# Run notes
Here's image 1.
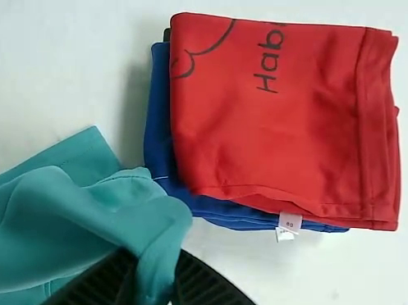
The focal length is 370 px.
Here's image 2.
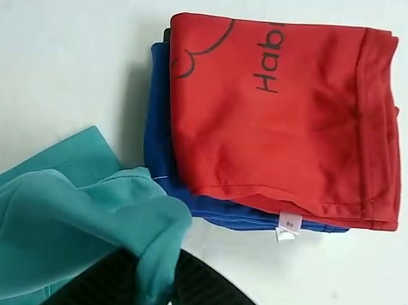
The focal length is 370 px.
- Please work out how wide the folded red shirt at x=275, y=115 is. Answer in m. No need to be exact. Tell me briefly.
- 0.15 m, roughly.
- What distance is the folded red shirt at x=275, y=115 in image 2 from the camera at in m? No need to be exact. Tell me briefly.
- 0.25 m or so.
